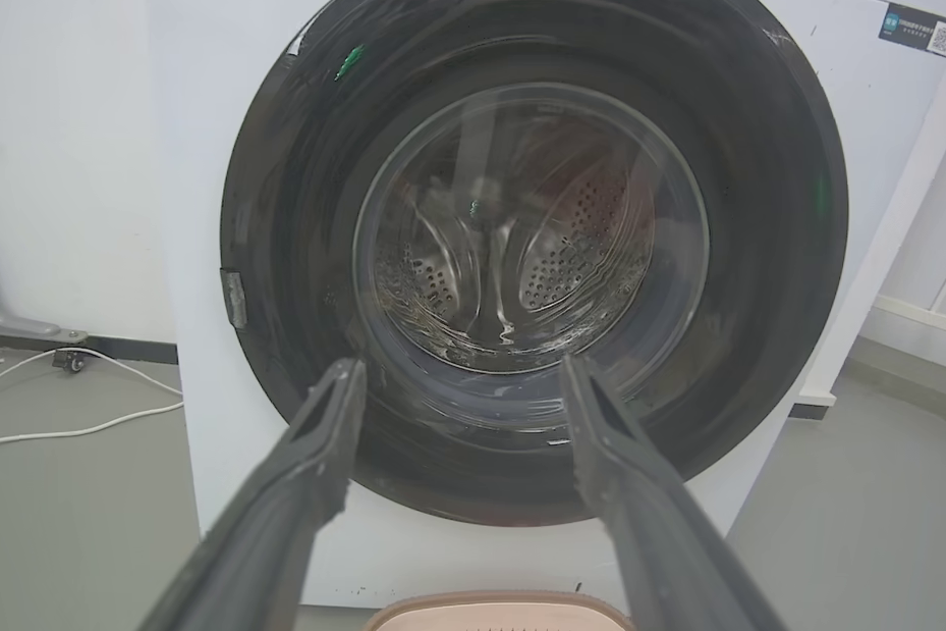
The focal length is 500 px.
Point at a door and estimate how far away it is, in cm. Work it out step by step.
Location: (771, 245)
Endpoints: (221, 257), (843, 257)
Span in the image = 843 - 221 = 622 px
Physical span ≈ 47.9 cm
Depth = focal length × physical span / span in the image = 500 × 47.9 / 622 = 38.5 cm
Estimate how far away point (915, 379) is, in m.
1.503
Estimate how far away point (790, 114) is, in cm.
33.8
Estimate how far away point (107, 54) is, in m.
0.833
